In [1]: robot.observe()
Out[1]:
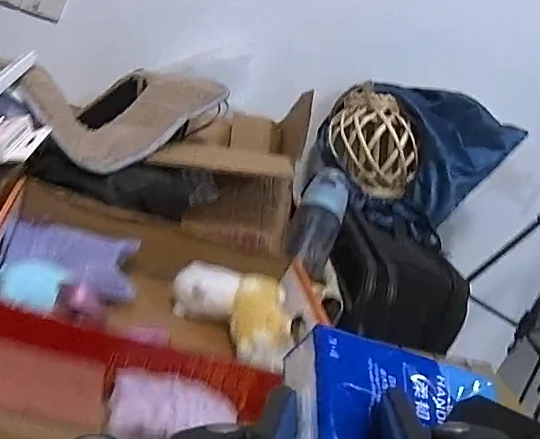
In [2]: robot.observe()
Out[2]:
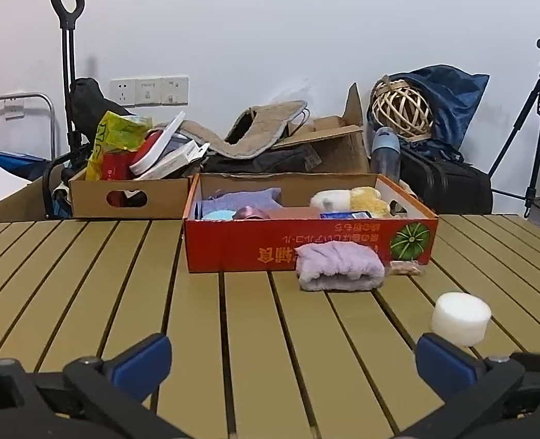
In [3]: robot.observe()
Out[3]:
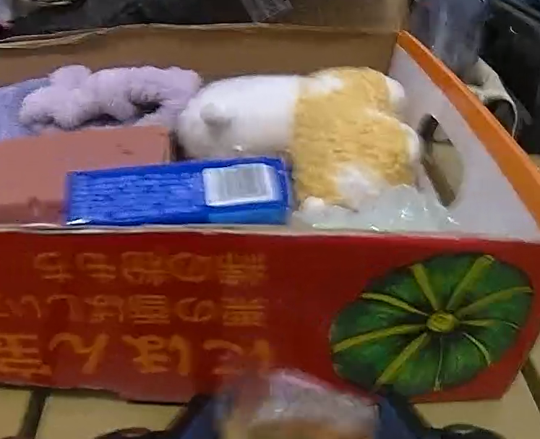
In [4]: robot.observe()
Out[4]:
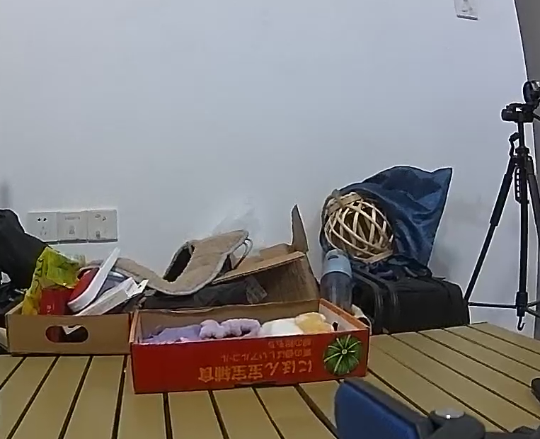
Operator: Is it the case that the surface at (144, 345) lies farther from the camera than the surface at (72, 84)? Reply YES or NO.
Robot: NO
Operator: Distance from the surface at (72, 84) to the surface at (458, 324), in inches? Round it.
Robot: 48
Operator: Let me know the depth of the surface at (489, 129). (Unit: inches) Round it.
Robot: 65
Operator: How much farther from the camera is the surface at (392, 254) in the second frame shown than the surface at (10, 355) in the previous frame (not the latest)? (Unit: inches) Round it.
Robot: 13
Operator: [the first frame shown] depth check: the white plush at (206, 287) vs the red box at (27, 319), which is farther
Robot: white plush
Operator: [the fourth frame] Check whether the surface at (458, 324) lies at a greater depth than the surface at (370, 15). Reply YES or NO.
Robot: NO
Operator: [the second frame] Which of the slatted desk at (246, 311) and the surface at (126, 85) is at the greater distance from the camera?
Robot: surface at (126, 85)
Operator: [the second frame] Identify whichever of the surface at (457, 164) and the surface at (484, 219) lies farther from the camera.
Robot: surface at (457, 164)
